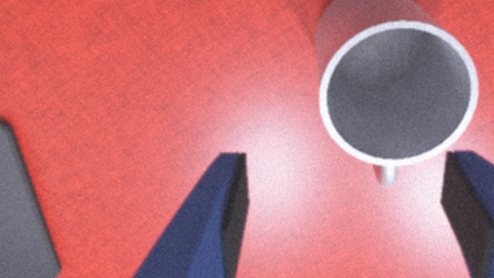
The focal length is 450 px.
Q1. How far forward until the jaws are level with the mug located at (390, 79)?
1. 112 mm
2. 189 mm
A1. 2.

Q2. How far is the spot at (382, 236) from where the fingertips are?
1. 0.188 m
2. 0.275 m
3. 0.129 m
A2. 2.

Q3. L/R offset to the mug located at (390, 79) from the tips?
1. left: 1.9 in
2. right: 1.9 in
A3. 2.

